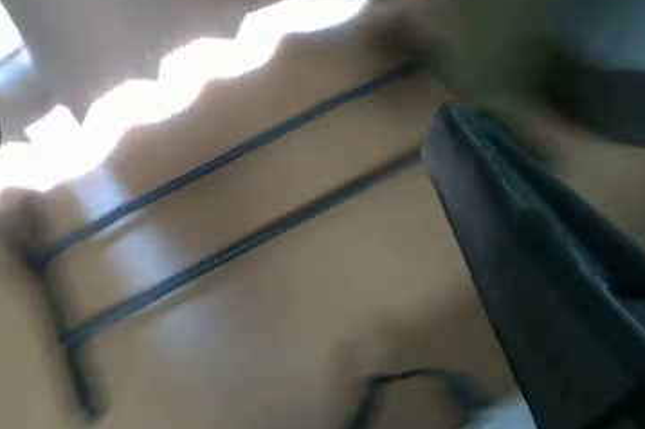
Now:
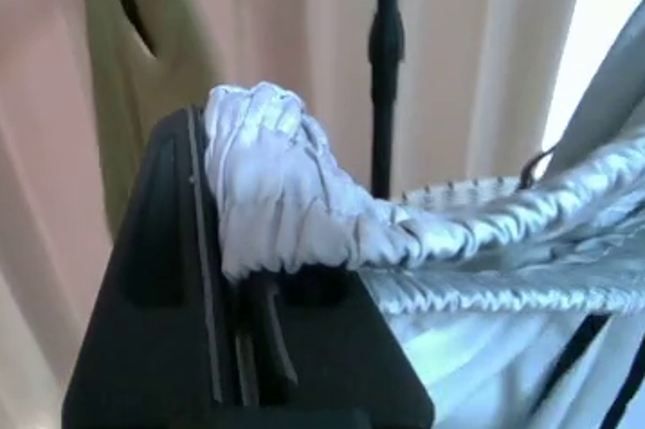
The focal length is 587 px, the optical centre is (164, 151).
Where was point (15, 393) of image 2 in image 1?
[88, 25]
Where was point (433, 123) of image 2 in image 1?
out of view
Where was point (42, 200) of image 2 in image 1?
out of view
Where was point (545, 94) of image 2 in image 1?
out of view
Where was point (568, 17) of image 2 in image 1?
out of view
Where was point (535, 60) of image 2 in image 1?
out of view
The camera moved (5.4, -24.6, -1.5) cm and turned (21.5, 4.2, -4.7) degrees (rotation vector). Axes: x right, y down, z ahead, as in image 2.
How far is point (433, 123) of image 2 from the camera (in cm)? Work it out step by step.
Same point in image 1: out of view, so can't triangulate
Depth by eye ≈ 99.8 cm
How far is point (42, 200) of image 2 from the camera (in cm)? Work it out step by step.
Same point in image 1: out of view, so can't triangulate
Depth by eye ≈ 77.5 cm
